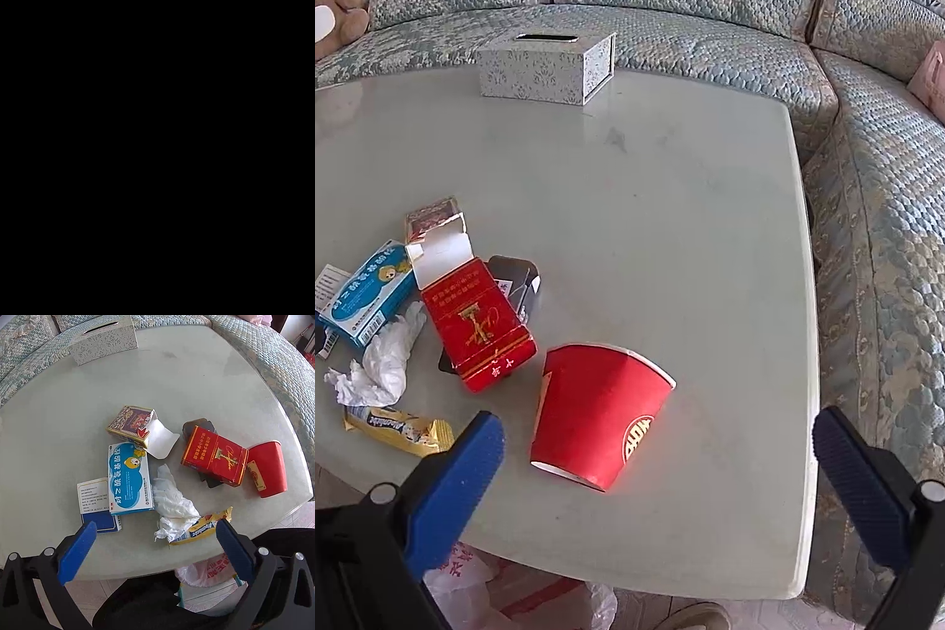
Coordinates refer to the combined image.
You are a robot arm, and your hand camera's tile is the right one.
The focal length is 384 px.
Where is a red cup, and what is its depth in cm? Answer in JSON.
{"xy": [598, 412], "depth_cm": 21.6}
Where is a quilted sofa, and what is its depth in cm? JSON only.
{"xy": [940, 255], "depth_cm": 48.8}
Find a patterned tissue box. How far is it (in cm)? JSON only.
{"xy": [546, 66], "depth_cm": 44.0}
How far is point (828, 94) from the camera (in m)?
0.772
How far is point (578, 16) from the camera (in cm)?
92.9
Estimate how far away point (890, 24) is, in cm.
87.5
